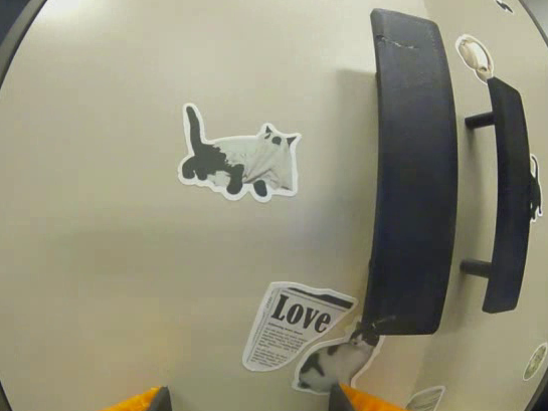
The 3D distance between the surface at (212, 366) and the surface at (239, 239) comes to 3 inches.
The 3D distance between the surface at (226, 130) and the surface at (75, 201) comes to 3 inches.
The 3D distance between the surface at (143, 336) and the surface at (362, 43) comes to 9 inches.
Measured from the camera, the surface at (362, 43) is 7 inches away.
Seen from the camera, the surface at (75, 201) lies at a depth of 5 inches.
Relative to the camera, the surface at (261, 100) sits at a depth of 6 inches.
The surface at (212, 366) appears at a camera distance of 6 inches.
